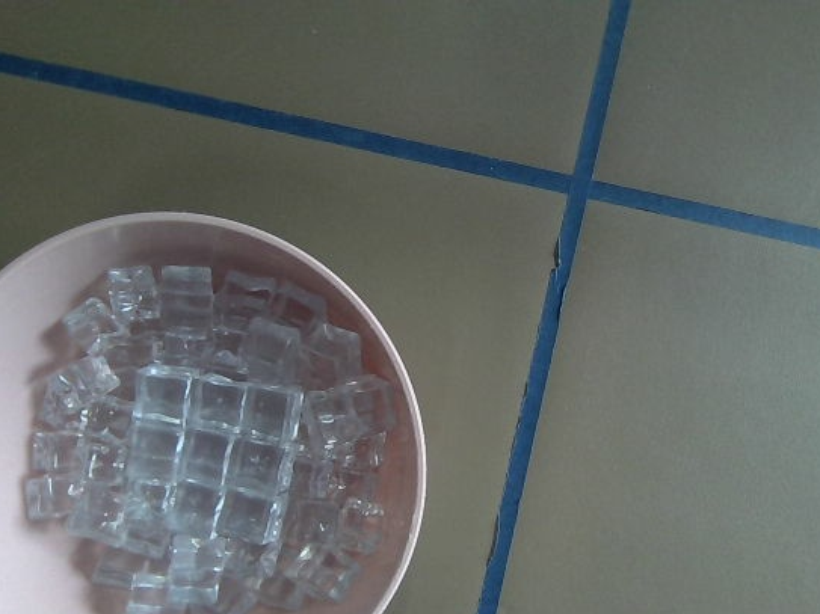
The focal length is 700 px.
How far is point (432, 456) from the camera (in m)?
0.371
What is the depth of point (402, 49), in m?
0.364
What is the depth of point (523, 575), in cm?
37.5
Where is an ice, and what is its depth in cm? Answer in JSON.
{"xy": [184, 285], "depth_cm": 31.9}
